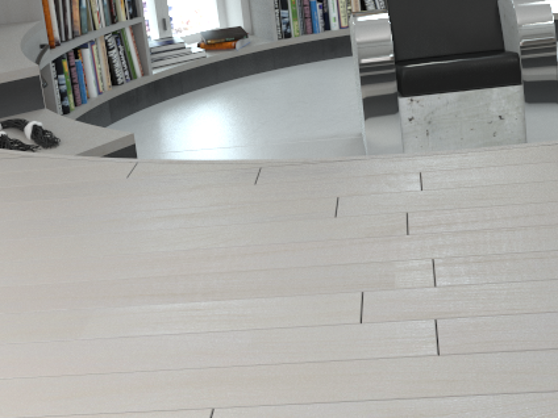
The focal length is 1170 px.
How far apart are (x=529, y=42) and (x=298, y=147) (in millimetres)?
1221

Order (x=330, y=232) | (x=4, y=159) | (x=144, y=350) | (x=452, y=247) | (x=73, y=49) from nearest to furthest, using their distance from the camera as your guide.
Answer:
(x=144, y=350)
(x=452, y=247)
(x=330, y=232)
(x=4, y=159)
(x=73, y=49)

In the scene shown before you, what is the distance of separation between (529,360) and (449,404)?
0.57 feet

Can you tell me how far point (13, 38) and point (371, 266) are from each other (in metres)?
3.27

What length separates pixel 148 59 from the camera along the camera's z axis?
6.46 meters

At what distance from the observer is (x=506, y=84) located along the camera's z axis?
485cm

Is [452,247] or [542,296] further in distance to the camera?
[452,247]

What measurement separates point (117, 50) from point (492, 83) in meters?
2.32

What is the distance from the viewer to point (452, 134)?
4914 mm

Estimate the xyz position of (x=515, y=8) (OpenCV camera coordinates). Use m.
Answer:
(0.98, -0.83, 4.80)

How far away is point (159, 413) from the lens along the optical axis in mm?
1810

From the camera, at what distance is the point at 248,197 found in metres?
2.71

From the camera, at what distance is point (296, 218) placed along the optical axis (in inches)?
100

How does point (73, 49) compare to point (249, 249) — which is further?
point (73, 49)

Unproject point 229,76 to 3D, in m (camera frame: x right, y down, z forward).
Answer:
(-0.29, -0.79, 6.89)

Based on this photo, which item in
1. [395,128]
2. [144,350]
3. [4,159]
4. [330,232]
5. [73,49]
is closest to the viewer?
[144,350]

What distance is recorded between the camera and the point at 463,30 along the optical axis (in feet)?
17.1

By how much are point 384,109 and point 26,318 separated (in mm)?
2888

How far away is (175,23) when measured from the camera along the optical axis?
87.8ft

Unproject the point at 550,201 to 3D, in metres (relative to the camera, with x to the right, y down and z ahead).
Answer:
(0.57, -0.02, 2.47)

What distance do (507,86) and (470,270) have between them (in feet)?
9.24

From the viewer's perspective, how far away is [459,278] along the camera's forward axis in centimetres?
216

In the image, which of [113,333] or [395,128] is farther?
[395,128]
